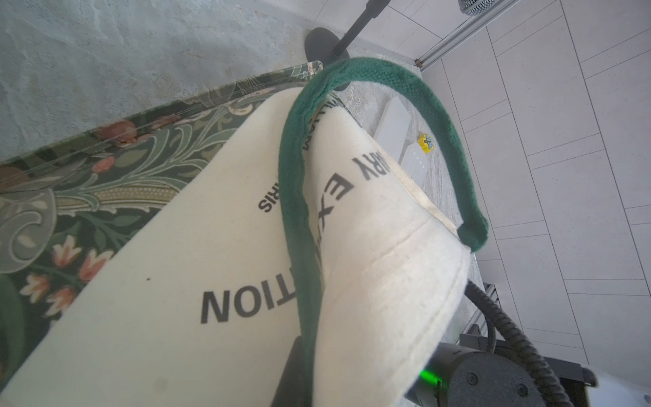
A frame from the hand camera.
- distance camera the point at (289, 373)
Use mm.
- roughly 73 mm
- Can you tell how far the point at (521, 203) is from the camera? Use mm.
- roughly 681 mm
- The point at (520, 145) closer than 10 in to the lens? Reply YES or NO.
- NO
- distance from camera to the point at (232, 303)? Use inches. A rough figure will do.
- roughly 5 in
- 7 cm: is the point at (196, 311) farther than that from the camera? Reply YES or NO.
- YES
